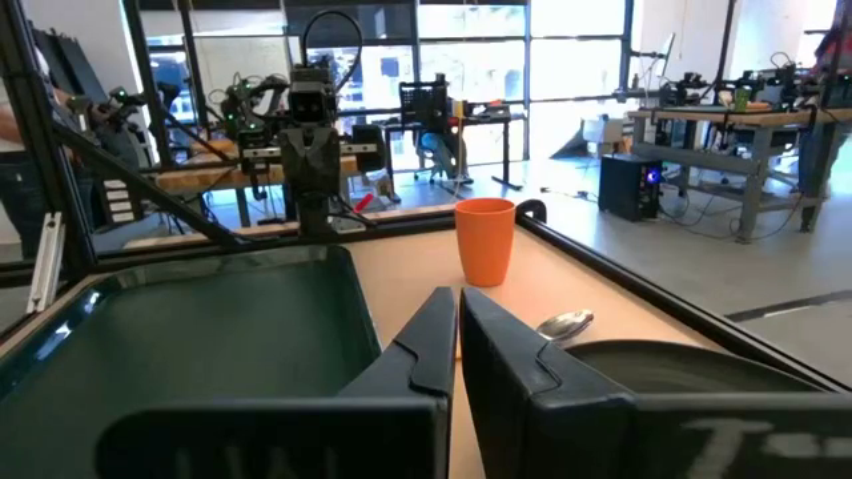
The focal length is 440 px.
Does a 10 cm opening suffice to grasp the cup located at (483, 213) across its width? True or false? True.
So how far away from us is the spoon in this picture, in cm? Round it. 44 cm.
How long is the cup located at (483, 213) in reality, in cm? Round it. 12 cm.
